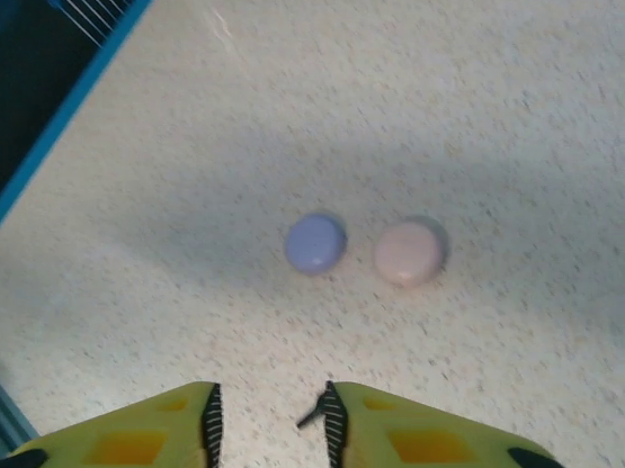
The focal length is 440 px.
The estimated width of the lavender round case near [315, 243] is 5.2 cm.
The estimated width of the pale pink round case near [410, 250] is 4.7 cm.
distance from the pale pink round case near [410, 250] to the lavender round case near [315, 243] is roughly 7.4 cm
